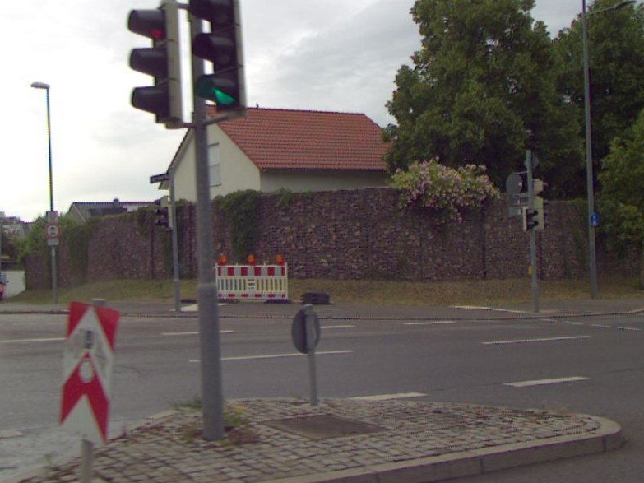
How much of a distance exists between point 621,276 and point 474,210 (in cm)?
754

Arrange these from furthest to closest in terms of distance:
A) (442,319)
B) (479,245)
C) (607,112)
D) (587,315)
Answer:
(607,112), (479,245), (587,315), (442,319)

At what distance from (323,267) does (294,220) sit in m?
1.72

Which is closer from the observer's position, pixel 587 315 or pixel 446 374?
pixel 446 374

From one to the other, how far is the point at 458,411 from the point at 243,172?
1333 inches

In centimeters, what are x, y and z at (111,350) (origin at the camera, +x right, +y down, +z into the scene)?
(-117, 58, 439)

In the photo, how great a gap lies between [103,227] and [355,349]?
2561cm

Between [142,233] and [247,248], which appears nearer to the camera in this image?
[247,248]

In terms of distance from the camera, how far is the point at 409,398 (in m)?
8.07

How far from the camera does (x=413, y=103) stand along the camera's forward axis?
1446 inches

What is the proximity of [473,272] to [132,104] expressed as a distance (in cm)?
2415

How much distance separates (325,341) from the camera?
13.9m

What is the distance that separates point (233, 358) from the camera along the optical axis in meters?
11.3

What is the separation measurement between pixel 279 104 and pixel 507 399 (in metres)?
38.9

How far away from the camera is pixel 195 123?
5.87 m

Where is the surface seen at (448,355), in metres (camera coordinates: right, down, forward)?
(1.88, 1.66, 12.71)

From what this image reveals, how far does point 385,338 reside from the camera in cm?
1429

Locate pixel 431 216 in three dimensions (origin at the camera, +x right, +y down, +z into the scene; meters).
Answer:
(3.52, -0.78, 27.60)

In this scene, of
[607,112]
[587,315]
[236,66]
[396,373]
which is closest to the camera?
[236,66]

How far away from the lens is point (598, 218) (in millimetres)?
32866

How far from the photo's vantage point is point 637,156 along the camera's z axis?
105 ft

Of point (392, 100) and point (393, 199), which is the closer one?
point (393, 199)

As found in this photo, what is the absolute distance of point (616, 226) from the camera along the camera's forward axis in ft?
103
